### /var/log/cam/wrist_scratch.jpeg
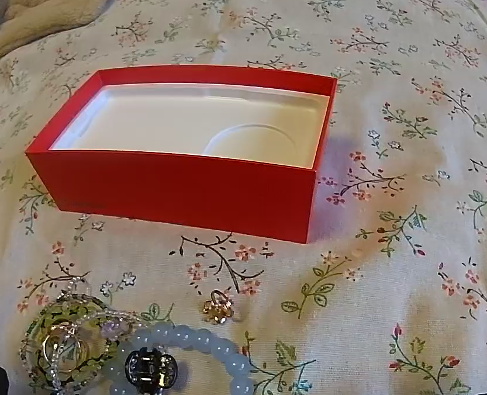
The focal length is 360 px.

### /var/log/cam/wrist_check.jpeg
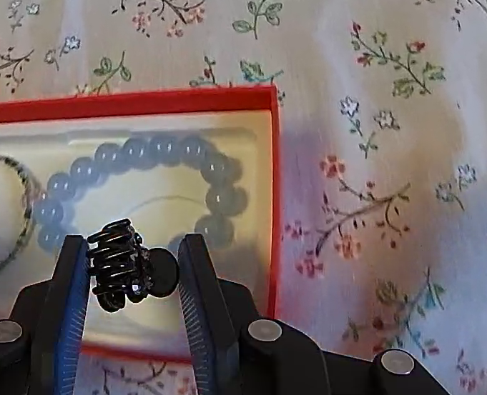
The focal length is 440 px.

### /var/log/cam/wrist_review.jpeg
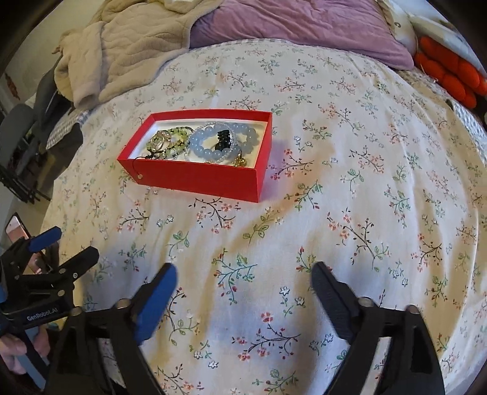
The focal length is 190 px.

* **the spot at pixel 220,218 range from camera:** 20 cm.
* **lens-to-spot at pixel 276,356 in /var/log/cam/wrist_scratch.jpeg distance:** 16 cm.
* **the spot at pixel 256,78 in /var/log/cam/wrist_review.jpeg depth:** 31 cm.
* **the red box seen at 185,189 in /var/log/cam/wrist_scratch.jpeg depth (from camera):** 19 cm.
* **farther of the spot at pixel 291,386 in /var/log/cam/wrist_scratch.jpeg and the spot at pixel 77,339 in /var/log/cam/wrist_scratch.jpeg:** The spot at pixel 77,339 in /var/log/cam/wrist_scratch.jpeg.
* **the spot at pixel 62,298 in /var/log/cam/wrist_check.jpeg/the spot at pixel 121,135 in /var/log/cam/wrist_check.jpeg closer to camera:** The spot at pixel 62,298 in /var/log/cam/wrist_check.jpeg.
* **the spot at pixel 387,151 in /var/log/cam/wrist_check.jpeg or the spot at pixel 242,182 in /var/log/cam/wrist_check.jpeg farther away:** The spot at pixel 387,151 in /var/log/cam/wrist_check.jpeg.
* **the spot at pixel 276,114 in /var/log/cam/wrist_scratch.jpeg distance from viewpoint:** 22 cm.
